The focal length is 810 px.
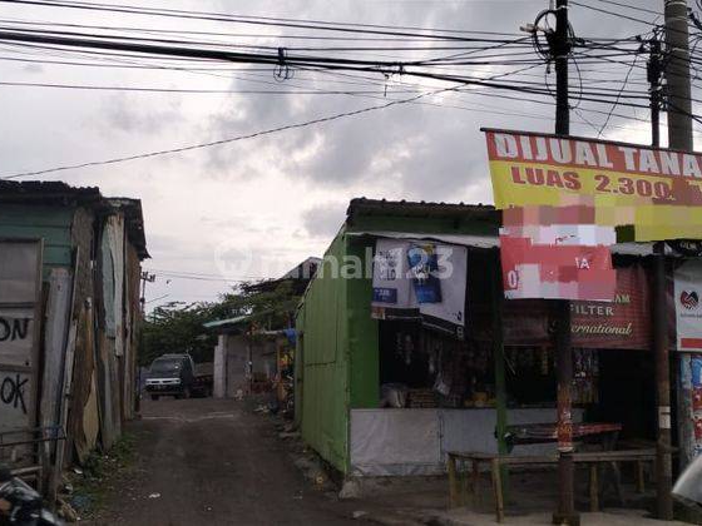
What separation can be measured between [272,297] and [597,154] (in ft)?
83.5

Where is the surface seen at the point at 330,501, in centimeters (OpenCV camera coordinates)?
(-30, 347, 1181)

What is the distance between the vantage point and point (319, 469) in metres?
14.3

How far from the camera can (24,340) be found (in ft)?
35.3

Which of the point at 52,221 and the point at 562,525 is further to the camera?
the point at 52,221

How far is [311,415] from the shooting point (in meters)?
16.5

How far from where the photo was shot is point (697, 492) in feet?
9.49

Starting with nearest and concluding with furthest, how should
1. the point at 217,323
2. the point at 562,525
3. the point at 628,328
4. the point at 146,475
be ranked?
the point at 562,525
the point at 628,328
the point at 146,475
the point at 217,323

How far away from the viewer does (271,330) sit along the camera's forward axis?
32.8 metres

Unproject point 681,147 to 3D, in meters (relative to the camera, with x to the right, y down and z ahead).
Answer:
(5.35, -1.88, 13.28)

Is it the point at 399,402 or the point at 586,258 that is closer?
the point at 586,258

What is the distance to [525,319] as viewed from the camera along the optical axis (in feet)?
36.5

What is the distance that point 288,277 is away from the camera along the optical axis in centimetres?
3520

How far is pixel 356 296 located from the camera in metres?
12.3

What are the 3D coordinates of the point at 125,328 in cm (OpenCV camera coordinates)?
(-552, 162, 1985)

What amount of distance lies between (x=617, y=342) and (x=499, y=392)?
68.3 inches

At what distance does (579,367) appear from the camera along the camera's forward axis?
12.7 meters

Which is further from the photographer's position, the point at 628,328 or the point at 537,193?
the point at 628,328

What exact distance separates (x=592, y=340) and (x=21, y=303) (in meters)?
7.71

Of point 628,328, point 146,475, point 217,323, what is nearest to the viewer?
point 628,328

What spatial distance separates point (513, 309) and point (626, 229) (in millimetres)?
1838

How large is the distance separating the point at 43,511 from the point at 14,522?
0.17 m

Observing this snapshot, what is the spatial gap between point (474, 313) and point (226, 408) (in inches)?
630
